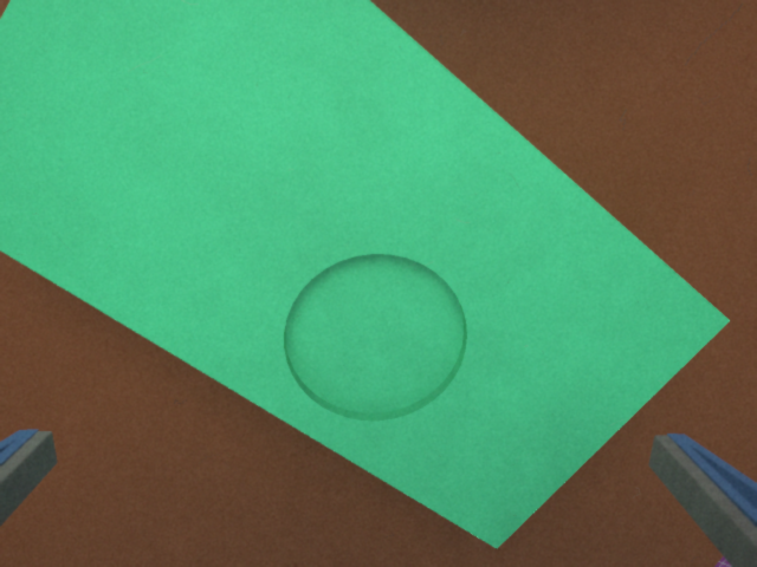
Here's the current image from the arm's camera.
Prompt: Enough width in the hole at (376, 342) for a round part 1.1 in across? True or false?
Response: True.

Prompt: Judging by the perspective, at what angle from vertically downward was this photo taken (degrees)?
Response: 20

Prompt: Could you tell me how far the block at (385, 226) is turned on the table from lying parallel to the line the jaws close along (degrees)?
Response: 37

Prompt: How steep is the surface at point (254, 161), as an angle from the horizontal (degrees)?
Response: 0

